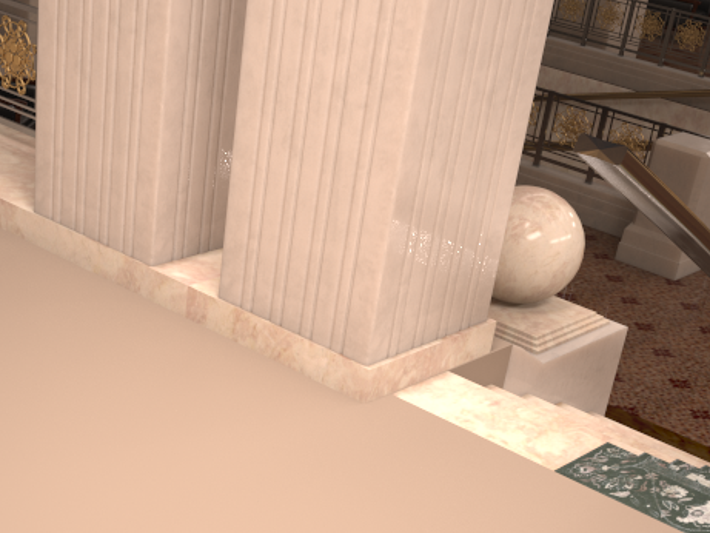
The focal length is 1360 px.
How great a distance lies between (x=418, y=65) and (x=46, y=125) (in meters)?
1.78

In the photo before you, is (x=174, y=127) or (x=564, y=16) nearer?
(x=174, y=127)

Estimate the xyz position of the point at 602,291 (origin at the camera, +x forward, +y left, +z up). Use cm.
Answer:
(880, -154, -18)

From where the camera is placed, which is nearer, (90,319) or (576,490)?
(576,490)

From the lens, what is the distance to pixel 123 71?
5.03m

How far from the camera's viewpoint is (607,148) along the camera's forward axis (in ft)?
13.1

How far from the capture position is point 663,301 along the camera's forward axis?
878 centimetres

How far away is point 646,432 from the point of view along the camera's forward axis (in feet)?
22.8

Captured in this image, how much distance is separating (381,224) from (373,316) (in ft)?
1.00

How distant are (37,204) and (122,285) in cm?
56

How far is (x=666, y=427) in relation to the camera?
7044 millimetres

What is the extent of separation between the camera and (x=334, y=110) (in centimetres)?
444

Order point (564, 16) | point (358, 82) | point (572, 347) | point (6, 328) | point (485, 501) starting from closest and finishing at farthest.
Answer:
point (485, 501)
point (358, 82)
point (6, 328)
point (572, 347)
point (564, 16)

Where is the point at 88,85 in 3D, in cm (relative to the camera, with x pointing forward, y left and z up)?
(517, 99, 66)

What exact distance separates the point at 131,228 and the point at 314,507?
1698mm

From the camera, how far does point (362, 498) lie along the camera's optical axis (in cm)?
397

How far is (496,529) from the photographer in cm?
391

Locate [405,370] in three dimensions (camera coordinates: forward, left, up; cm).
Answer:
(471, -18, -35)

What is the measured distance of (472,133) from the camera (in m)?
4.58

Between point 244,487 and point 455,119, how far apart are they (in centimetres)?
137

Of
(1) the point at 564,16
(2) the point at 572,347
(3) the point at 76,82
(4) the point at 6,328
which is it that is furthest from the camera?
(1) the point at 564,16

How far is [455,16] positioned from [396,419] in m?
1.24

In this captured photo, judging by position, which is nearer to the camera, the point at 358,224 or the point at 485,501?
the point at 485,501
